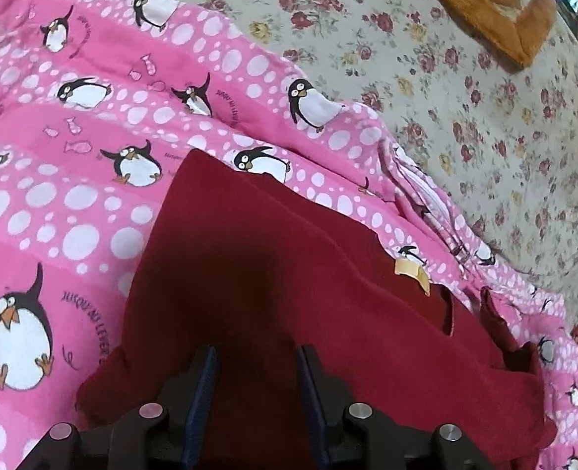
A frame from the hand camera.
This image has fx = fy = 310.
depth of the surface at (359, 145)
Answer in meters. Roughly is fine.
Approximately 0.29 m.
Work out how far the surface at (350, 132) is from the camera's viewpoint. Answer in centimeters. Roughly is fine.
28 cm, roughly.
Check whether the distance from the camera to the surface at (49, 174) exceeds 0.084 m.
Yep.
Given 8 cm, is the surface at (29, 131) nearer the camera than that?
Nope.
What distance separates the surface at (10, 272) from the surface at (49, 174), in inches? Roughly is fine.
approx 3 in
